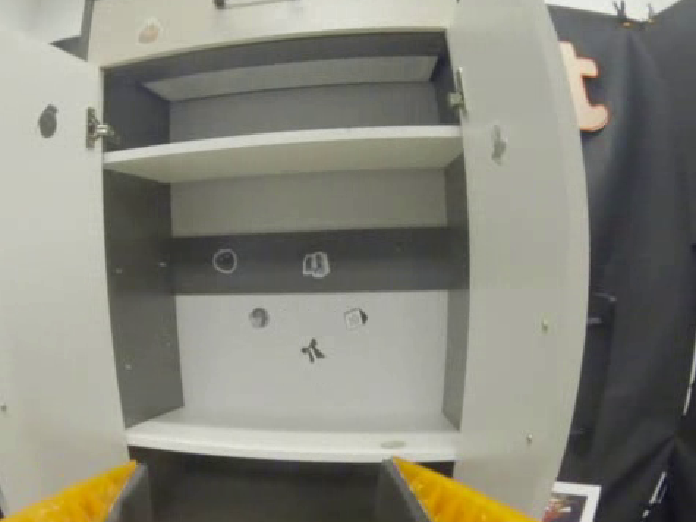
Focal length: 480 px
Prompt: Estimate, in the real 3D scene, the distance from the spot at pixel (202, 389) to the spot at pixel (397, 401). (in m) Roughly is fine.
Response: about 0.40 m

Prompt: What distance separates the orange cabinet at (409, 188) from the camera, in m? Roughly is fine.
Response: no orange cabinet in view

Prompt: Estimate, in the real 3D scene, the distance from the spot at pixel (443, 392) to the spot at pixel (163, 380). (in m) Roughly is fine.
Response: about 0.54 m

